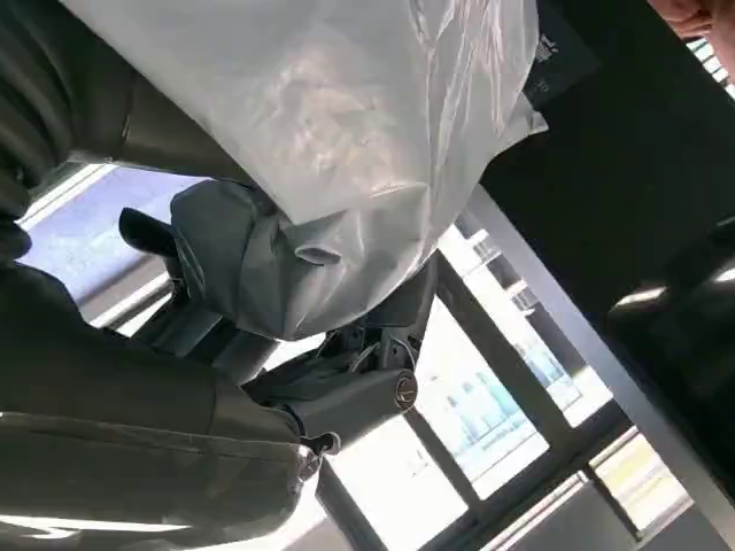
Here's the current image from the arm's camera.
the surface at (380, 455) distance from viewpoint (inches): 100
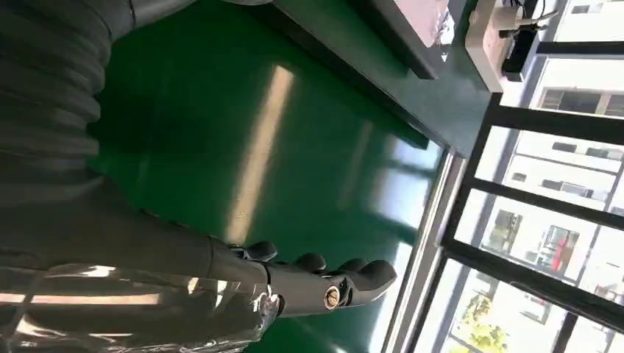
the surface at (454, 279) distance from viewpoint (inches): 98
